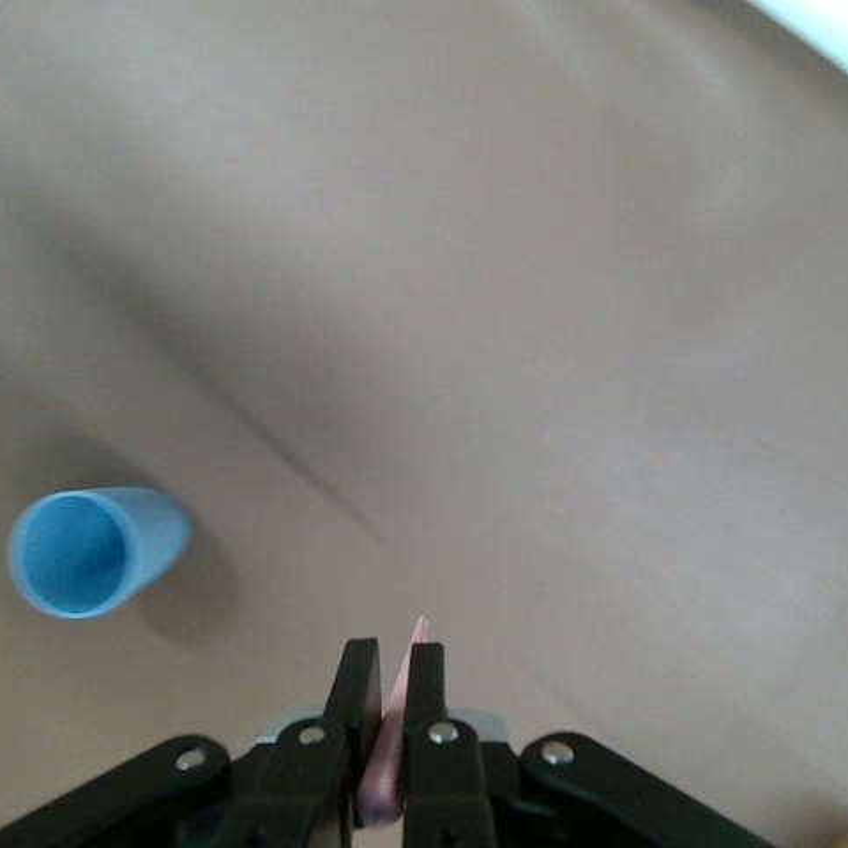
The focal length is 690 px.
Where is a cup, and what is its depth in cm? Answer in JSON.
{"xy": [89, 548], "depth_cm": 48.3}
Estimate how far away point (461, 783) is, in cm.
9.9
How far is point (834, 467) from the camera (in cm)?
48.0
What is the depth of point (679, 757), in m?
0.493
